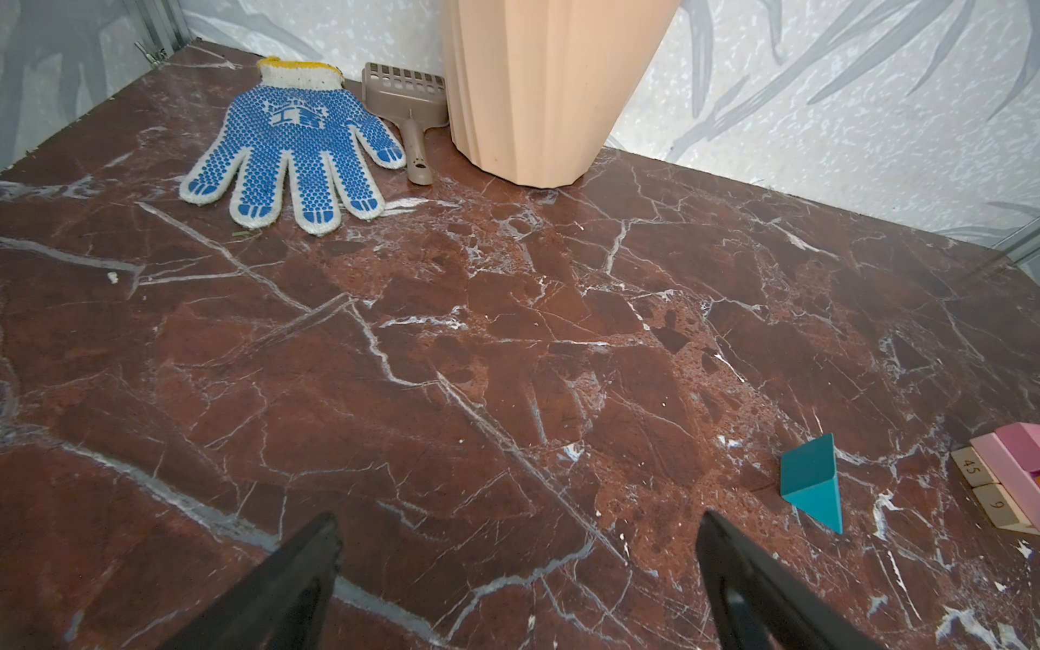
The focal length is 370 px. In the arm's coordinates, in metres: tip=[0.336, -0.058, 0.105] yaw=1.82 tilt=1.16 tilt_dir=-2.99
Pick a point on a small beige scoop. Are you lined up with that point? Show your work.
Small beige scoop: pixel (407, 112)
Where the gripper would land, going straight down: (466, 583)
Gap right in the image ≈ -0.090 m
Gap up in the image ≈ 0.362 m
Image right, in the arm's axes = (cos(yaw), sin(yaw)) = (cos(1.82), sin(1.82)) = (-0.247, 0.969)
Image up, in the arm's axes = (-sin(yaw), cos(yaw)) = (-0.969, -0.247)
Move = gap right × image right + gap up × image up = -0.090 × (-0.247, 0.969) + 0.362 × (-0.969, -0.247) = (-0.329, -0.177) m
Target = tip + move = (0.336, -0.058) + (-0.329, -0.177) = (0.007, -0.235) m
Distance to move = √((-0.329)² + (-0.177)²) = 0.374 m
Lined up (within 0.02 m)? 0.374 ≥ 0.02, so no
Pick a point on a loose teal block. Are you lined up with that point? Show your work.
Loose teal block: pixel (813, 480)
Where the gripper would land, going straight down: (466, 583)
Gap right in the image ≈ 0.197 m
Gap up in the image ≈ 0.047 m
Image right, in the arm's axes = (cos(yaw), sin(yaw)) = (cos(1.82), sin(1.82)) = (-0.247, 0.969)
Image up, in the arm's axes = (-sin(yaw), cos(yaw)) = (-0.969, -0.247)
Move = gap right × image right + gap up × image up = 0.197 × (-0.247, 0.969) + 0.047 × (-0.969, -0.247) = (-0.094, 0.179) m
Target = tip + move = (0.336, -0.058) + (-0.094, 0.179) = (0.242, 0.121) m
Distance to move = √((-0.094)² + 0.179²) = 0.202 m
Lined up (within 0.02 m)? 0.202 ≥ 0.02, so no
